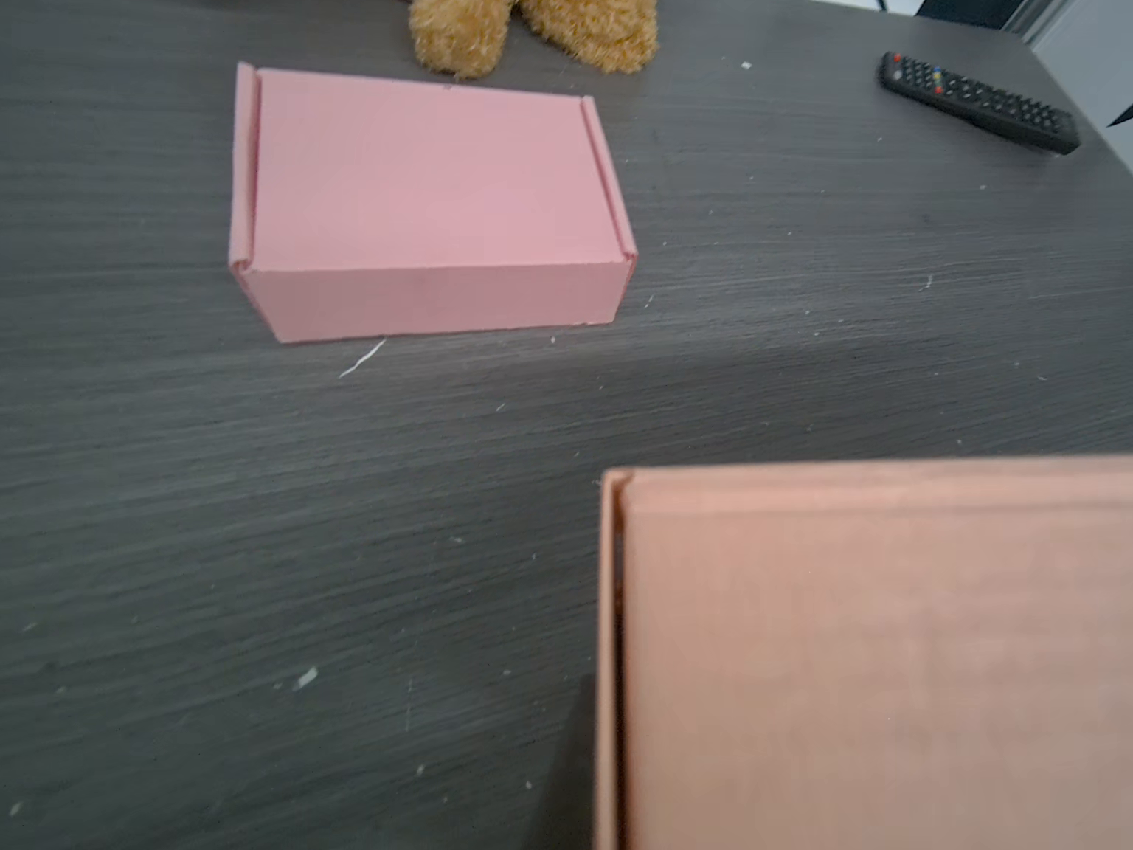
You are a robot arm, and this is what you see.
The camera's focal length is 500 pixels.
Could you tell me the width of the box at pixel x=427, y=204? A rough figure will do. 15 centimeters
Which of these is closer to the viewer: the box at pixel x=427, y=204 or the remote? the box
